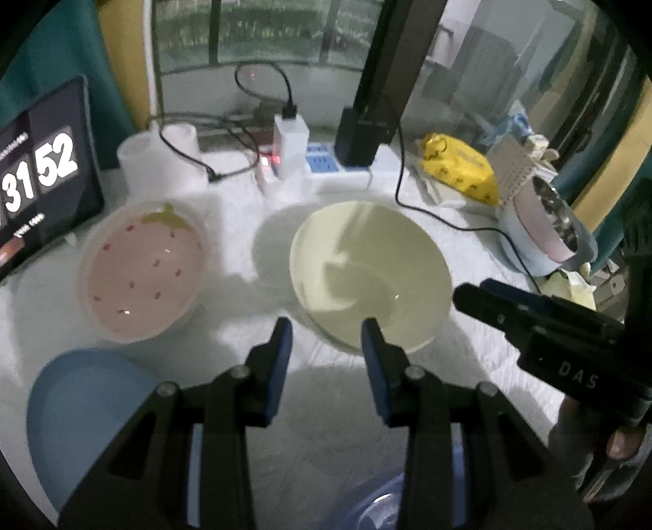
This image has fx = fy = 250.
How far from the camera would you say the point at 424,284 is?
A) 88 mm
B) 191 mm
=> B) 191 mm
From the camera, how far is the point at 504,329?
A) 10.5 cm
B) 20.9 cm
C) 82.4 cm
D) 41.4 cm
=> A) 10.5 cm
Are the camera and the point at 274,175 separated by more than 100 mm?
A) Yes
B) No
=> A) Yes
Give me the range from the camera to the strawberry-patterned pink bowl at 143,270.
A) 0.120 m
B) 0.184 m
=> B) 0.184 m
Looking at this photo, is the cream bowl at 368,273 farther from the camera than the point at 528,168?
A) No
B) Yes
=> A) No
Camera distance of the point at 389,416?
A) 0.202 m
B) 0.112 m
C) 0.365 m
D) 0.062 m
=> D) 0.062 m
